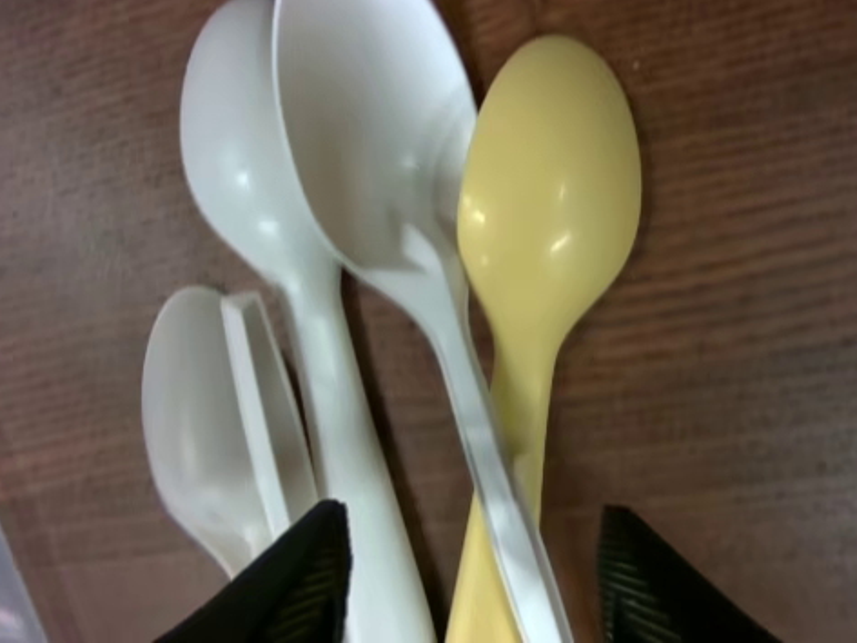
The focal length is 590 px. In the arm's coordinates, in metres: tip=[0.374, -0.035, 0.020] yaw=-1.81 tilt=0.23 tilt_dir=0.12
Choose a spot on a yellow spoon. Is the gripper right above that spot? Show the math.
Yellow spoon: pixel (547, 215)
Going straight down, the gripper lands at: (480, 474)
Offset right in the picture ~ 0.011 m
Offset up in the picture ~ 0.049 m
Picture right, in the arm's axes = (cos(yaw), sin(yaw)) = (cos(-1.81), sin(-1.81)) = (-0.237, -0.972)
Picture up, in the arm's axes = (-sin(yaw), cos(yaw)) = (0.972, -0.237)
Move = offset right * picture right + offset up * picture up = 0.011 * (-0.237, -0.972) + 0.049 * (0.972, -0.237) = (0.045, -0.022) m
Goal = tip + move = (0.374, -0.035) + (0.045, -0.022) = (0.419, -0.057) m
Distance to move = sqrt(0.045**2 + (-0.022)**2) = 0.050 m
Lined up (within 0.02 m)? 0.050 >= 0.02, so no
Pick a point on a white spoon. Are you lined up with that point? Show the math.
White spoon: pixel (236, 160)
Going straight down, the gripper lands at: (480, 474)
Offset right in the picture ~ -0.046 m
Offset up in the picture ~ 0.059 m
Picture right, in the arm's axes = (cos(yaw), sin(yaw)) = (cos(-1.81), sin(-1.81)) = (-0.237, -0.972)
Picture up, in the arm's axes = (-sin(yaw), cos(yaw)) = (0.972, -0.237)
Move = offset right * picture right + offset up * picture up = -0.046 * (-0.237, -0.972) + 0.059 * (0.972, -0.237) = (0.068, 0.031) m
Goal = tip + move = (0.374, -0.035) + (0.068, 0.031) = (0.442, -0.004) m
Distance to move = sqrt(0.068**2 + 0.031**2) = 0.075 m
Lined up (within 0.02 m)? 0.075 >= 0.02, so no
